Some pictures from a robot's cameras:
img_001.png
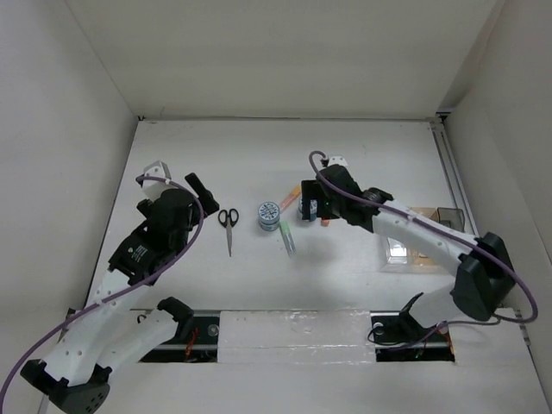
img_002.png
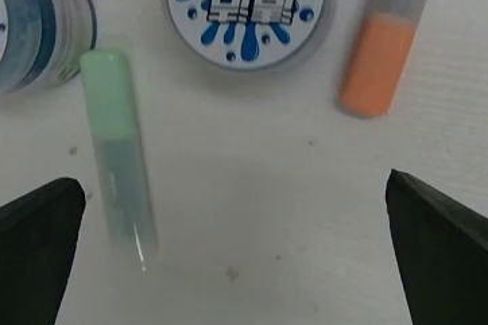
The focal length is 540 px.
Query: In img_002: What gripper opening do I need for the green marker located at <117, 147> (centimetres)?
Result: Somewhere near 2.5 centimeters.
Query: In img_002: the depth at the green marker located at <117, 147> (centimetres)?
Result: It's 27.5 centimeters away.
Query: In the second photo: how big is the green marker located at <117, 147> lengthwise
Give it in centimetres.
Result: It's 10.3 centimeters long.
